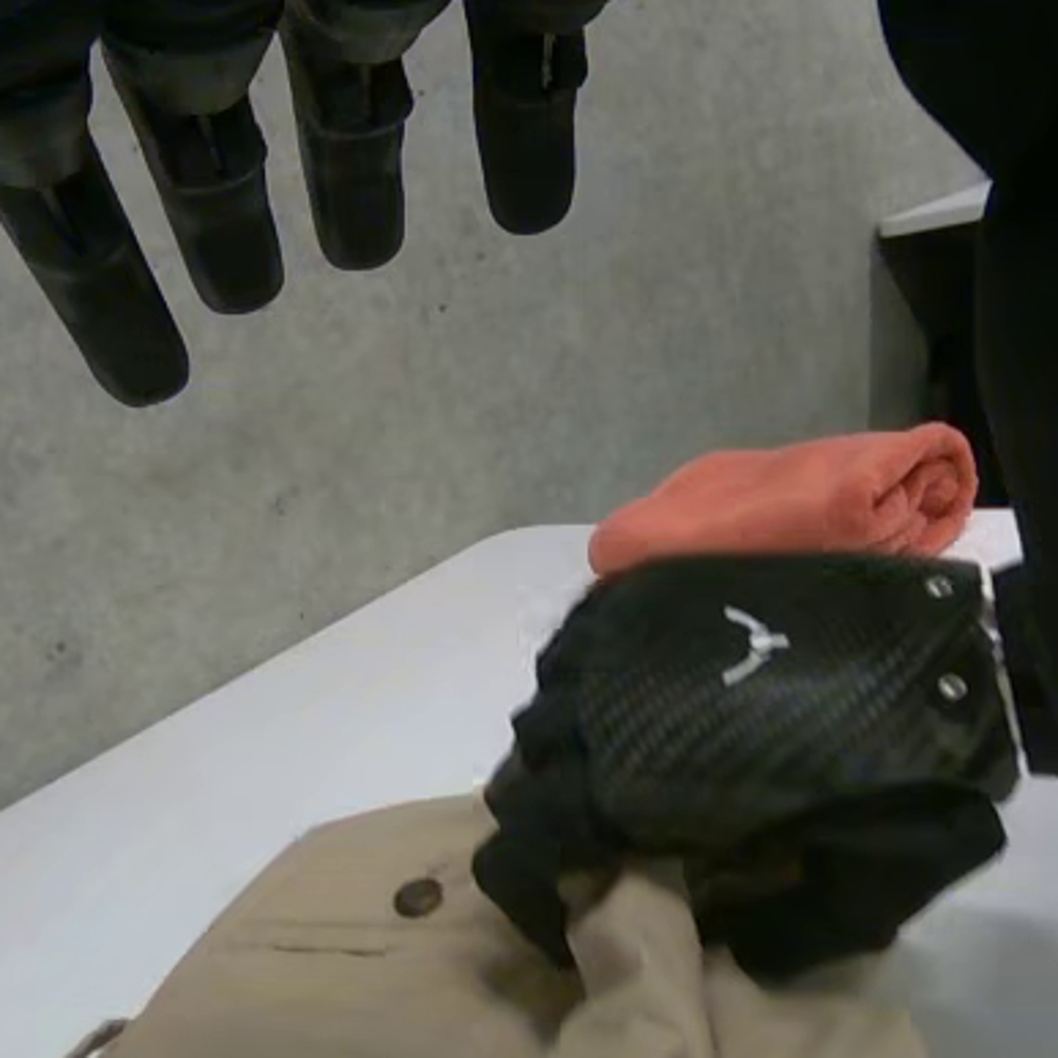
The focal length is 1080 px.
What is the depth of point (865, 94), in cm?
161.9
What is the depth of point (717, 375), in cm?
131.7
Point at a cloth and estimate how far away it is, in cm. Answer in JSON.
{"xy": [892, 493], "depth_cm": 65.5}
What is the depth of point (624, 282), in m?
1.16
